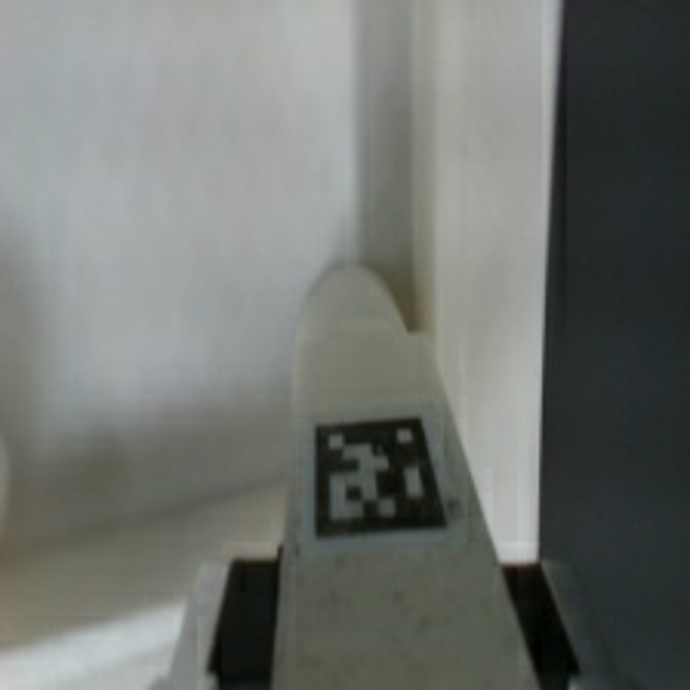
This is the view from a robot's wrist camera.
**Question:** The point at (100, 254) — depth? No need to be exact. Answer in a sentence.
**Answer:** Measured from the camera, the point at (100, 254) is 13 cm away.

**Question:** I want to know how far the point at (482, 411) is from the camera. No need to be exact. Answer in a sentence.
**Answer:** The distance from the camera to the point at (482, 411) is 12 cm.

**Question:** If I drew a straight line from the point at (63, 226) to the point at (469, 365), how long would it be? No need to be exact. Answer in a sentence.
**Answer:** Measured in 3D, the distance from the point at (63, 226) to the point at (469, 365) is 10 cm.

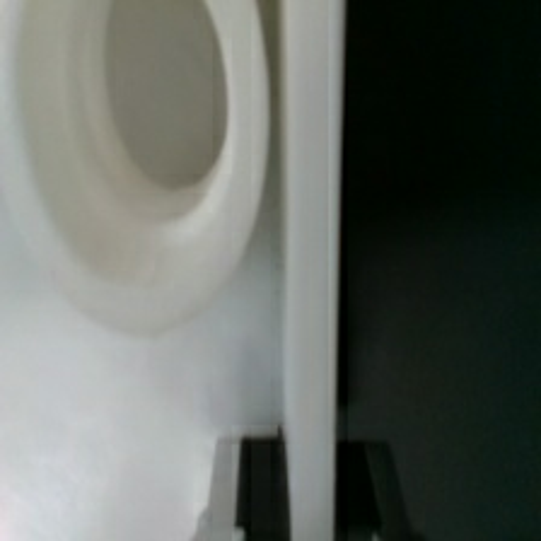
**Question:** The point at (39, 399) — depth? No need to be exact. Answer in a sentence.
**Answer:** Measured from the camera, the point at (39, 399) is 7 cm away.

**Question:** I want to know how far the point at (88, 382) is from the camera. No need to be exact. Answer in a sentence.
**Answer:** The distance from the camera to the point at (88, 382) is 7 cm.

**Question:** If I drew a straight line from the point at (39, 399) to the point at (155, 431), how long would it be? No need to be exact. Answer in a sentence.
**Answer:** Measured in 3D, the distance from the point at (39, 399) to the point at (155, 431) is 2 cm.

